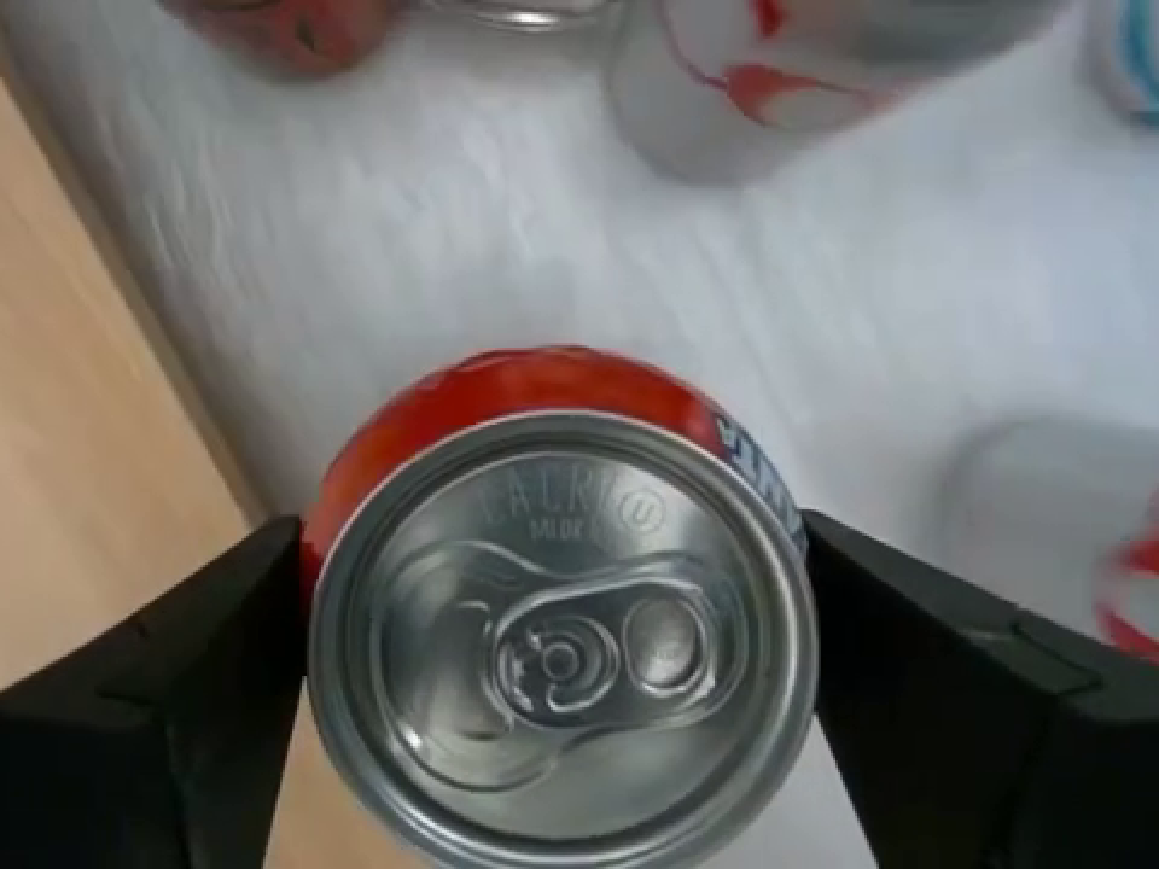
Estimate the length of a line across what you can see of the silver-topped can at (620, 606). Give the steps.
Physical span ≈ 5.1 cm
Edge pixels: (313, 613), (811, 602)
Span in pixels = √((811 − 313)² + (613 − 602)²) = 498 px
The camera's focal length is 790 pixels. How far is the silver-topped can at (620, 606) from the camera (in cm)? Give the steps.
Depth = focal length × physical span / span in pixels = 790 × 5.1 / 498 = 8.1 cm
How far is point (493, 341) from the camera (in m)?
0.232
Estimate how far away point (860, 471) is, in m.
0.229
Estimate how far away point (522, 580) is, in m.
0.081
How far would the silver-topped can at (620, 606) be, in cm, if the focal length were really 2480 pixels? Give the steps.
Depth = focal length × physical span / span in pixels = 2480 × 5.1 / 498 = 25.4 cm
